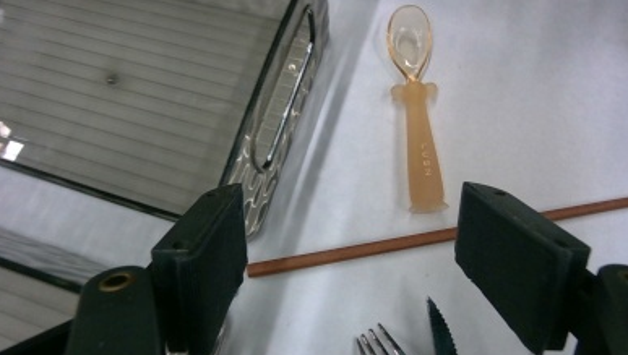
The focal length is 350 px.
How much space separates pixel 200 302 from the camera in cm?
6.8

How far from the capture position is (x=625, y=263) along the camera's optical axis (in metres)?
0.180

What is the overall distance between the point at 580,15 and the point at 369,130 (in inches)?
6.43

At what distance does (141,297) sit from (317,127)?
168 millimetres

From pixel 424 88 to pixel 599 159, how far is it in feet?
0.359

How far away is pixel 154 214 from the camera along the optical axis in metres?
0.209

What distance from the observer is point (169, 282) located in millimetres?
66

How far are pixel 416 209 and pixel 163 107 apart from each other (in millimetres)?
170

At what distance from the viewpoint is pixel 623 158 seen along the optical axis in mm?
197

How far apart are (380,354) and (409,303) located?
30 mm

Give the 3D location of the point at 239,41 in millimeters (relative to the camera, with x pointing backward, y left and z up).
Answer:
(-241, 50, 92)

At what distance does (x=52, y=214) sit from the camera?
21.4cm

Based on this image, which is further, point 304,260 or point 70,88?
point 70,88

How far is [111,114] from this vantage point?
23.0 cm

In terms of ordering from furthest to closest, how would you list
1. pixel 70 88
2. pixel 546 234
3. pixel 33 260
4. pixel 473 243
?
pixel 70 88
pixel 33 260
pixel 473 243
pixel 546 234

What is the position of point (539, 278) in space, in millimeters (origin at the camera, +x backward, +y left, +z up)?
(-68, -45, -20)

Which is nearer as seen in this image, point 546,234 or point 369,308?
point 546,234

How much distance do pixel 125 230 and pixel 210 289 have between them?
0.162 m

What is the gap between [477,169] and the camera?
20.2 centimetres

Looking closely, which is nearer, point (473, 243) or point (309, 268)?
point (473, 243)

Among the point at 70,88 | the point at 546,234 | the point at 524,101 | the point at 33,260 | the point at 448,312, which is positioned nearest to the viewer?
the point at 546,234

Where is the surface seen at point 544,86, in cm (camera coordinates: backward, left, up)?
(-21.4, -14.4, 5.7)

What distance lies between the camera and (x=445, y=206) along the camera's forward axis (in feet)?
0.645
